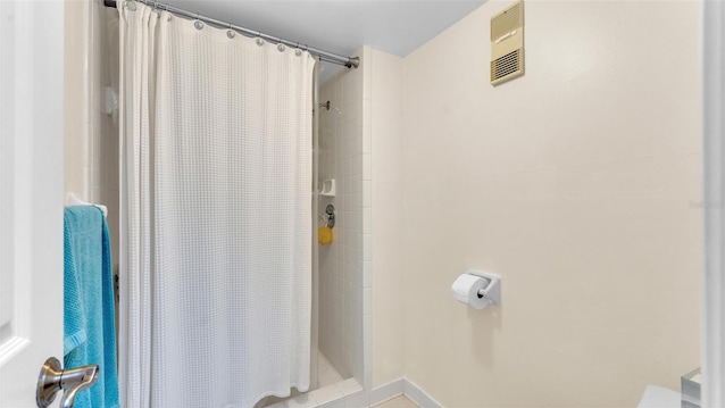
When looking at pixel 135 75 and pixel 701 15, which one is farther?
pixel 135 75

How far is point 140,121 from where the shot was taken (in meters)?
1.17

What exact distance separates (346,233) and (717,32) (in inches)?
64.6

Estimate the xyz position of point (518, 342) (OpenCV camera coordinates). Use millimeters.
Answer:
(641, 568, 1163)

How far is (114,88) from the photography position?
1.21 meters

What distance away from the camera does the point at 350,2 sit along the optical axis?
51.7 inches

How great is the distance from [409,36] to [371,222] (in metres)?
1.05

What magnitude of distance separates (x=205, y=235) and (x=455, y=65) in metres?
1.47

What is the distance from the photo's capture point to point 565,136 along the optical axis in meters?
1.03

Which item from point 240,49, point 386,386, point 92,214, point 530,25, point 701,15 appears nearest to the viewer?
point 701,15

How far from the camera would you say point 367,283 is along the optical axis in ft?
5.42

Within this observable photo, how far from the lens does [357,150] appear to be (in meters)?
1.70

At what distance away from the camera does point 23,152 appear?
38cm

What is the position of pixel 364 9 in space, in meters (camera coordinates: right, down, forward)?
(0.01, -0.93, 1.36)

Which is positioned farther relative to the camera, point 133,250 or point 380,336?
point 380,336

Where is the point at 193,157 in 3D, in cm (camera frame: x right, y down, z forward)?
(-76, -21, 128)

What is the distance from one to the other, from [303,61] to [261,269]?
113cm

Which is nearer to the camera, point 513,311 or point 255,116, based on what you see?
point 513,311

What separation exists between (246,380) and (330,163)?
53.6 inches

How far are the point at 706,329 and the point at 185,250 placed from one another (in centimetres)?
151

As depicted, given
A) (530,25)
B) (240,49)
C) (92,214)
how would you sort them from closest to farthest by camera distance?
(92,214)
(530,25)
(240,49)

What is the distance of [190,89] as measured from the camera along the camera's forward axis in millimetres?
1268

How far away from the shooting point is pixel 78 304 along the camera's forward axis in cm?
58
